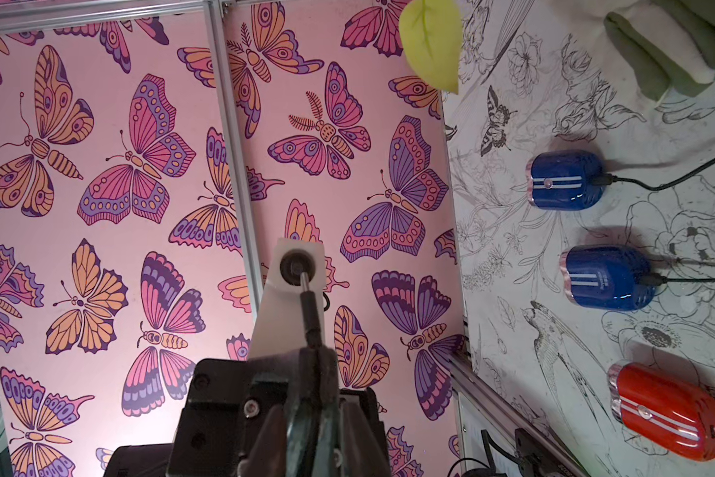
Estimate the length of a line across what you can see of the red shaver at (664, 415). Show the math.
Real size: about 5.3 cm
Edges: (654, 442), (680, 379)
Size in the image = sqrt((680 - 654)^2 + (442 - 379)^2) = 68 px
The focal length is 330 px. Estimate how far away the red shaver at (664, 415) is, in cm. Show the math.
Depth = focal length * real size / size in the image = 330 * 5.3 / 68 = 25.7 cm
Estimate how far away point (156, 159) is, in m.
0.659
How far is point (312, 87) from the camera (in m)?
0.665
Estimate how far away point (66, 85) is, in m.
0.638
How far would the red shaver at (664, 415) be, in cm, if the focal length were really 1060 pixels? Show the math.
Depth = focal length * real size / size in the image = 1060 * 5.3 / 68 = 82.6 cm
